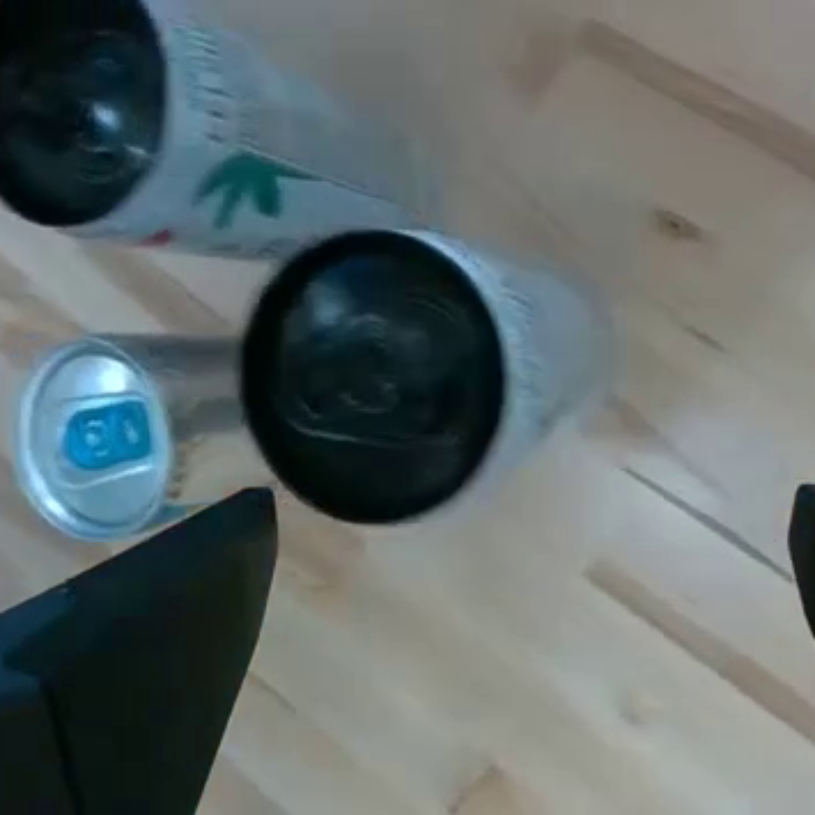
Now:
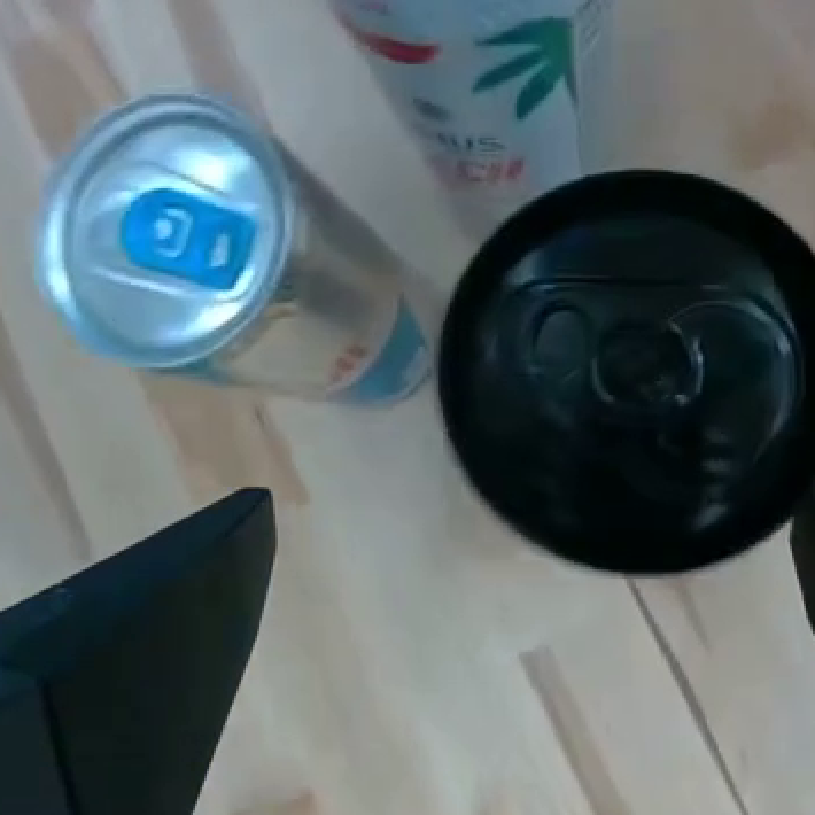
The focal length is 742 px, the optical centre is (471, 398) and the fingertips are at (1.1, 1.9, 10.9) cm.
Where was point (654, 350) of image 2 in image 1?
[370, 359]
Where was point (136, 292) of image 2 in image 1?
[101, 487]
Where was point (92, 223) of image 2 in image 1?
[54, 456]
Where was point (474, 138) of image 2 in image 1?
[267, 246]
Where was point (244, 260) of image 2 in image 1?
[147, 429]
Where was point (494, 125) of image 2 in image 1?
[268, 231]
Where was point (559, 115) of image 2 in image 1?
[310, 194]
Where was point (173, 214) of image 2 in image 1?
[92, 425]
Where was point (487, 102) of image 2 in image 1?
[241, 226]
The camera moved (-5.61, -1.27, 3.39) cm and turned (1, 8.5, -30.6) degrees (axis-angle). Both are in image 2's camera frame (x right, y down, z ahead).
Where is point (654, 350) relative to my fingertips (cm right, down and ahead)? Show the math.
Match in image 1: (370, 359)
Lens distortion: small
Without the rotation = (370, 359) rotated by (-1, -8.5, 30.6) degrees = (292, 294)
Disparity in x = 292 − 654 = -362 px
Pixels from centre = 292 − 471 = -179 px
Depth = (focal length × move right − pixels from centre × move ahead) ÷ disparity = (742 × (-5.61) − (-179) × 3.39) ÷ (-362) = (-4162.62 − (-606.81)) ÷ (-362) = -3555.81 ÷ (-362) = 9.8 cm
Right of the camera = (x − centre x) × depth ÷ focal length = (654 − 471) × 9.8 ÷ 742 = 2.4 cm
Down from the camera = (y − centre y) × depth ÷ focal length = (350 − 398) × 9.8 ÷ 742 = -0.6 cm
Offset = (right, down, depth) − fingertips = (2.4, -0.6, 9.8) − (1.1, 1.9, 10.9) = (1.3, -2.5, -1.1) cm
Between the fingers? no
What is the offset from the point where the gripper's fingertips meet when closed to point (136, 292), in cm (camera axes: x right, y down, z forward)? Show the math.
Match in image 1: (101, 487)
Lens distortion: small
Without the rotation = (101, 487) rotated by (-1, -8.5, 30.6) degrees = (-40, 258)
Disparity in x = -40 − 136 = -176 px
Pixels from centre = -40 − 471 = -511 px
Depth = (focal length × move right − pixels from centre × move ahead) ÷ disparity = (742 × (-5.61) − (-511) × 3.39) ÷ (-176) = (-4162.62 − (-1732.29)) ÷ (-176) = -2430.33 ÷ (-176) = 13.8 cm
Right of the camera = (x − centre x) × depth ÷ focal length = (136 − 471) × 13.8 ÷ 742 = -6.2 cm
Down from the camera = (y − centre y) × depth ÷ focal length = (292 − 398) × 13.8 ÷ 742 = -2.0 cm
Offset = (right, down, depth) − fingertips = (-6.2, -2.0, 13.8) − (1.1, 1.9, 10.9) = (-7.3, -3.9, 2.9) cm
Between the fingers? no
